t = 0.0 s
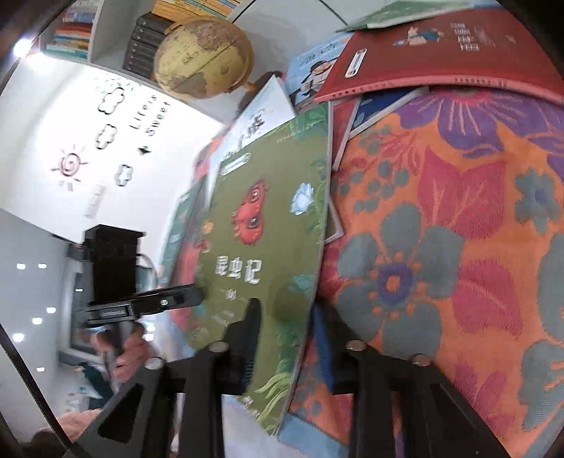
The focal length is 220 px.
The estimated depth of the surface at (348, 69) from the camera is 143mm.
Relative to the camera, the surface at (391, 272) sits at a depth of 98mm.
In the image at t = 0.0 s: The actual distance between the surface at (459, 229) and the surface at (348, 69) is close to 172mm.
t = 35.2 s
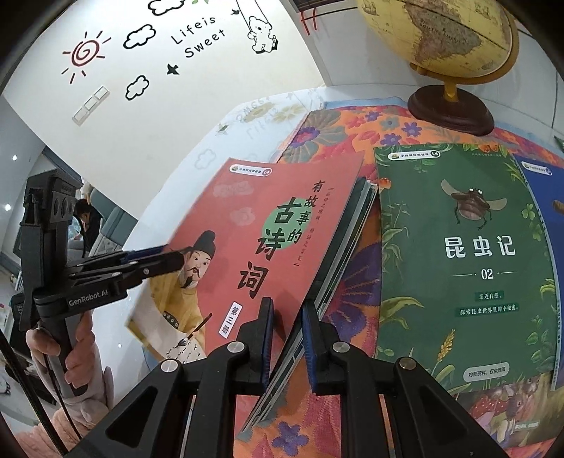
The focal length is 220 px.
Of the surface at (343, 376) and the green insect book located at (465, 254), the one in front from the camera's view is the surface at (343, 376).
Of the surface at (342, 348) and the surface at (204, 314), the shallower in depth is the surface at (342, 348).
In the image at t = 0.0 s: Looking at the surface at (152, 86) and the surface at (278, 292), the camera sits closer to the surface at (278, 292).
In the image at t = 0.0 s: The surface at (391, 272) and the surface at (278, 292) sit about 73mm from each other.
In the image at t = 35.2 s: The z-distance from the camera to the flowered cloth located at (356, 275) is 158mm.
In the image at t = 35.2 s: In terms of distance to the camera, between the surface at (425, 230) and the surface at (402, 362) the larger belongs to the surface at (425, 230).
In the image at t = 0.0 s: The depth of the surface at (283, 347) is 126mm.
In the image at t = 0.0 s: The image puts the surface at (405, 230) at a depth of 97mm.
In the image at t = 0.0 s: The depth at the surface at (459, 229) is 76mm.
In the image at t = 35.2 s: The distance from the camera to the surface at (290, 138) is 276mm.
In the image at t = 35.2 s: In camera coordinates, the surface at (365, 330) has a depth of 136mm.
